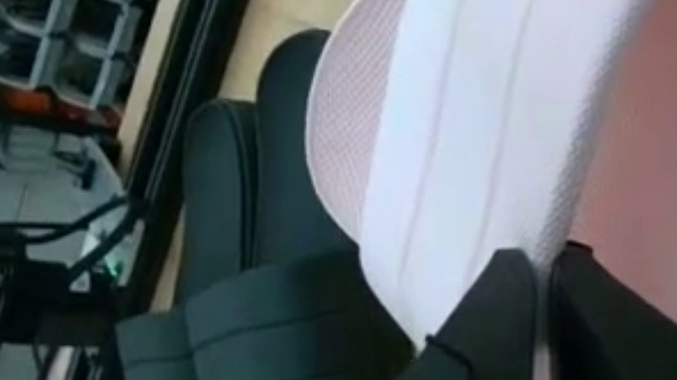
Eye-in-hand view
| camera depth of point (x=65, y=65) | 208.7 cm |
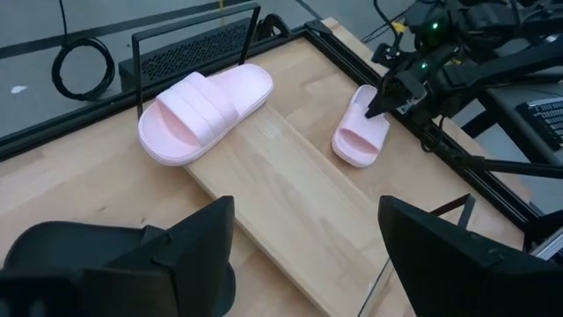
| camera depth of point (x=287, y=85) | 65.3 cm |
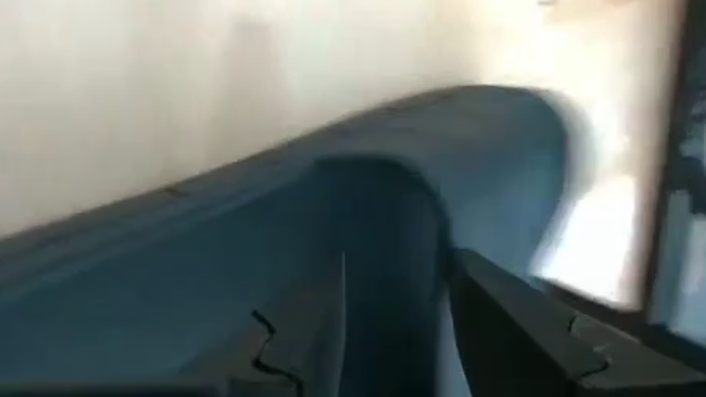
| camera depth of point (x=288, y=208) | 18.6 cm |
